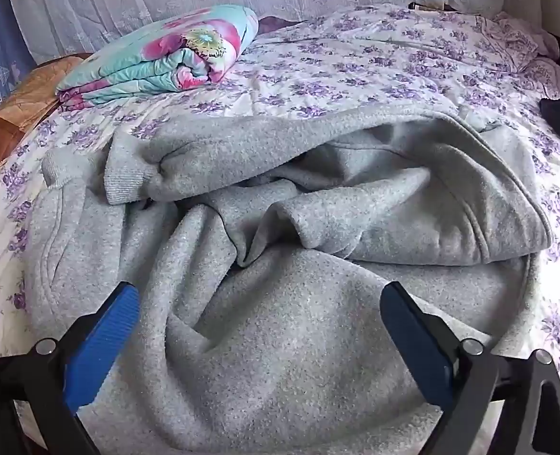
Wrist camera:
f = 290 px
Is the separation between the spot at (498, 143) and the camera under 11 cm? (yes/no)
No
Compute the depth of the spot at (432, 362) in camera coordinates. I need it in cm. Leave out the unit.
7.1
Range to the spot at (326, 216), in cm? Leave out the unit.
18.1
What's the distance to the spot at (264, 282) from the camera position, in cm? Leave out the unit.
18.7
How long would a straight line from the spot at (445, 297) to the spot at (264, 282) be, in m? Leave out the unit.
0.128
